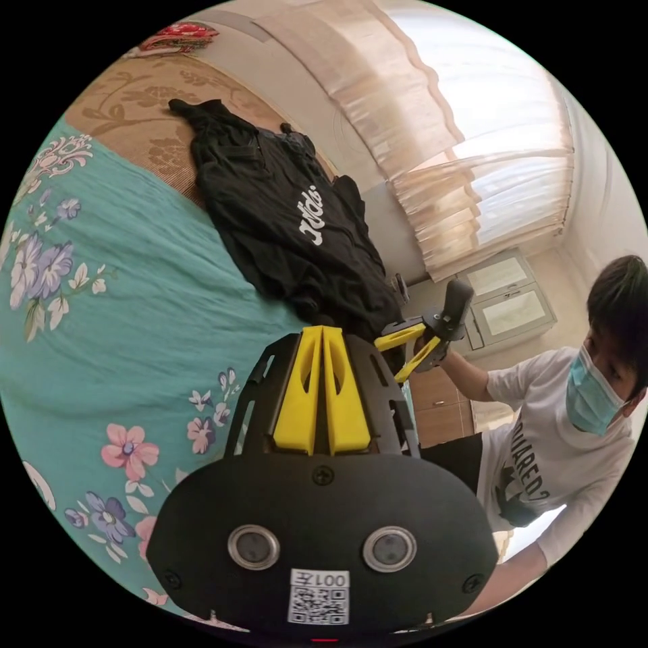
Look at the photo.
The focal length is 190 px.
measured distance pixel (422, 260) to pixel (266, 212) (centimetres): 201.5
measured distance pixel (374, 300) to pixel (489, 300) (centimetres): 216.4
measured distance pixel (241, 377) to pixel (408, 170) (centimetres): 142.9
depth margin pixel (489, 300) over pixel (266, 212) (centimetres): 143.1
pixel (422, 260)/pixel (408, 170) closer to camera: pixel (408, 170)
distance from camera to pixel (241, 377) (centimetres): 16.7
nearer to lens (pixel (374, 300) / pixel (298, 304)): pixel (298, 304)
